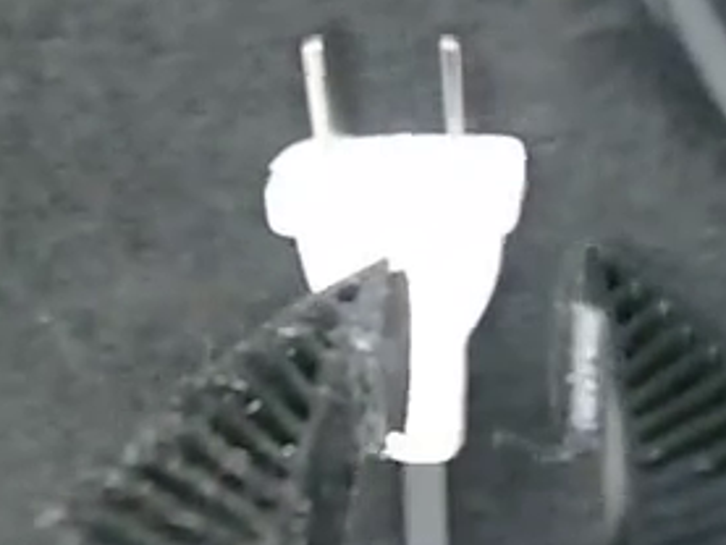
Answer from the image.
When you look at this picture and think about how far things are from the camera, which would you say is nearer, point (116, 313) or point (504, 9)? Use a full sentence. Of point (116, 313) and point (504, 9), the lower depth value goes to point (504, 9).
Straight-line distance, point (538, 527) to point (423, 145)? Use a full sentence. Point (423, 145) lies at a distance from point (538, 527) of about 0.054 meters.
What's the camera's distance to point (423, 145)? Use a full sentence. Point (423, 145) sits 0.116 meters from the camera.
